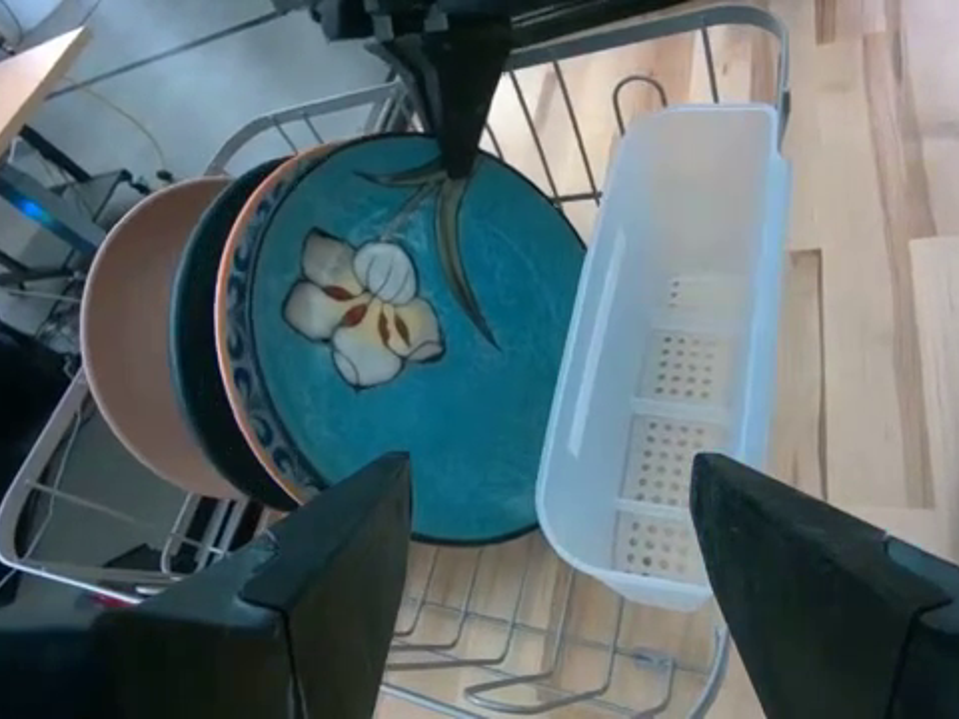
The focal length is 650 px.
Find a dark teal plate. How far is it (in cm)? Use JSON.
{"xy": [402, 270], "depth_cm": 33.8}
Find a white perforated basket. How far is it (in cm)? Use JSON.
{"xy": [664, 388], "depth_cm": 34.5}
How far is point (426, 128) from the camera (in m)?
0.346
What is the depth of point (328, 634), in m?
0.067
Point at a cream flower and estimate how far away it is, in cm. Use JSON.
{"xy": [358, 308], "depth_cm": 32.2}
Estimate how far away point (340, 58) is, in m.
2.672
